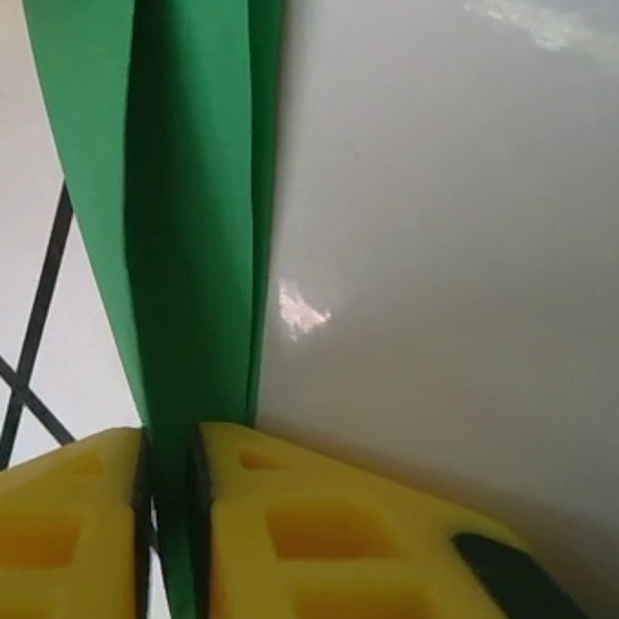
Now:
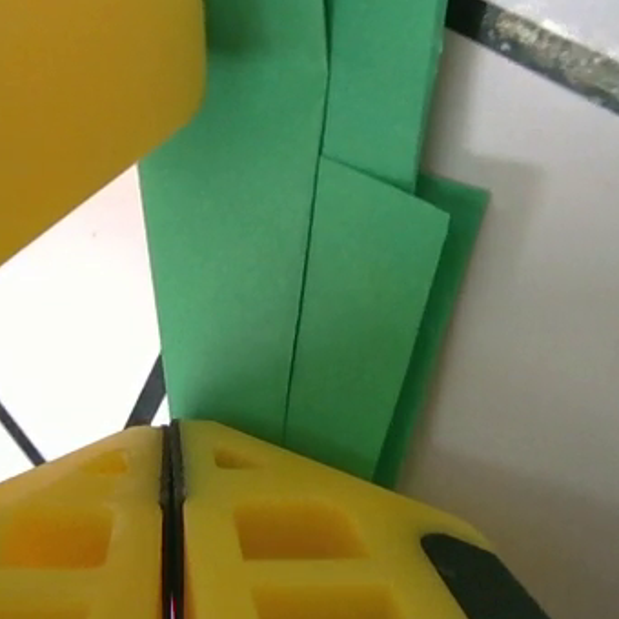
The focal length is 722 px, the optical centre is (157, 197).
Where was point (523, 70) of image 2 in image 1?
out of view
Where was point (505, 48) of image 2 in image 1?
out of view
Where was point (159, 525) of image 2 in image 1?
on the gripper
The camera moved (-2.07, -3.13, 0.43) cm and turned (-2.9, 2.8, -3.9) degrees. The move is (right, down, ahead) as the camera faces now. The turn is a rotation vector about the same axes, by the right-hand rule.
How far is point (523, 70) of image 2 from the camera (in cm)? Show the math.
In image 1: out of view, so can't triangulate
Depth by eye ≈ 7.0 cm
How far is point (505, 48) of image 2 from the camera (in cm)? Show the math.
In image 1: out of view, so can't triangulate
Depth by eye ≈ 7.1 cm
